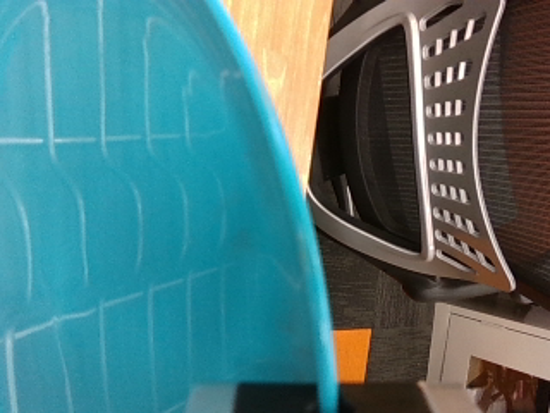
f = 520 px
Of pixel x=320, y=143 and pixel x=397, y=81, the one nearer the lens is pixel x=397, y=81.
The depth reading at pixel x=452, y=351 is 181 centimetres.
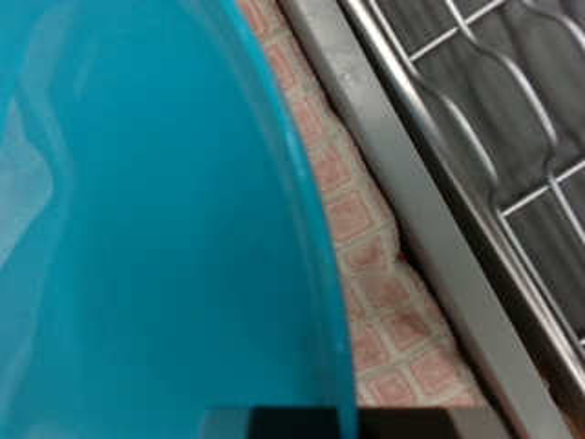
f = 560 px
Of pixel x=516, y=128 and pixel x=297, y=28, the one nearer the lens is pixel x=297, y=28.
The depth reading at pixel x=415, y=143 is 21 centimetres.
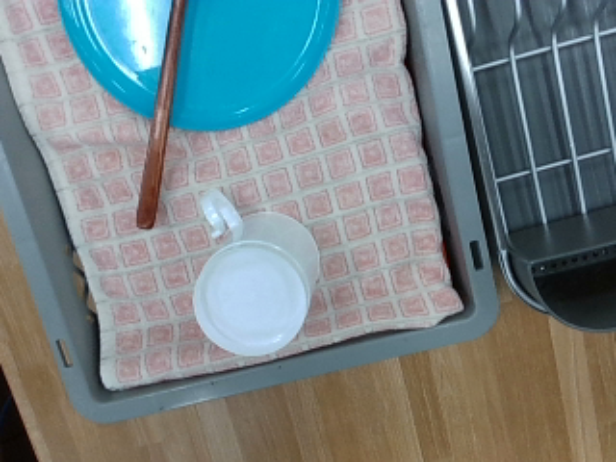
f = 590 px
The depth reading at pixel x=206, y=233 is 41 centimetres.
